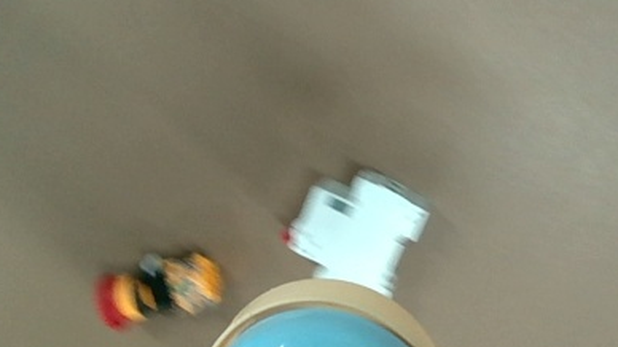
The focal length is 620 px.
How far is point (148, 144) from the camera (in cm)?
42.3
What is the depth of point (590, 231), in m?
0.391
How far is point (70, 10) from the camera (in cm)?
41.5
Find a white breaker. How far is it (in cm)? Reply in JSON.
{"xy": [354, 230], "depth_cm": 37.6}
